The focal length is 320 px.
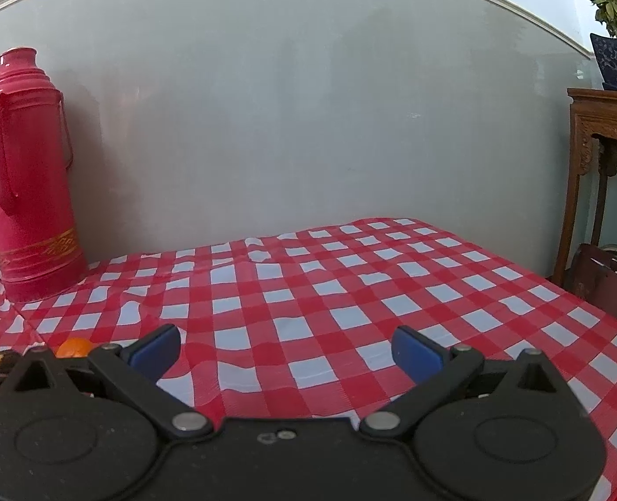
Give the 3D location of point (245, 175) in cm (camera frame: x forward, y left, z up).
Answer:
(51.1, 10.0, 12.0)

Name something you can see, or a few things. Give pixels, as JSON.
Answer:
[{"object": "carved wooden stand", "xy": [603, 128]}, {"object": "potted plant", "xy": [616, 41]}]

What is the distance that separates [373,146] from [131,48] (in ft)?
1.47

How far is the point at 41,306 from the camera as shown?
0.31 metres

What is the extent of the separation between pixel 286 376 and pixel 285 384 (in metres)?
0.01

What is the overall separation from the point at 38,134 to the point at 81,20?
24.4 centimetres

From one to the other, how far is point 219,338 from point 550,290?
0.36m

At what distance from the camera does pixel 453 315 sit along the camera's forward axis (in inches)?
11.28

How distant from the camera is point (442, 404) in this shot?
6.5 cm

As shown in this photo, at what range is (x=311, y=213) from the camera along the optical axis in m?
0.56

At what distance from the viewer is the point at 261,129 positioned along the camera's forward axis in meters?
0.50

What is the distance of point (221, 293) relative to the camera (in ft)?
1.15

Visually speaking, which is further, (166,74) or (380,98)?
(380,98)

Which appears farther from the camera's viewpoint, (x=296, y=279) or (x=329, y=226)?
(x=329, y=226)

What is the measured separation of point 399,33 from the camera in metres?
0.50

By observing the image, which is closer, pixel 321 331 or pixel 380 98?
pixel 321 331

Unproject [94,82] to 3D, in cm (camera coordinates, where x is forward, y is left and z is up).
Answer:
(38.9, 33.7, 27.0)

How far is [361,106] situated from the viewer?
0.53 m
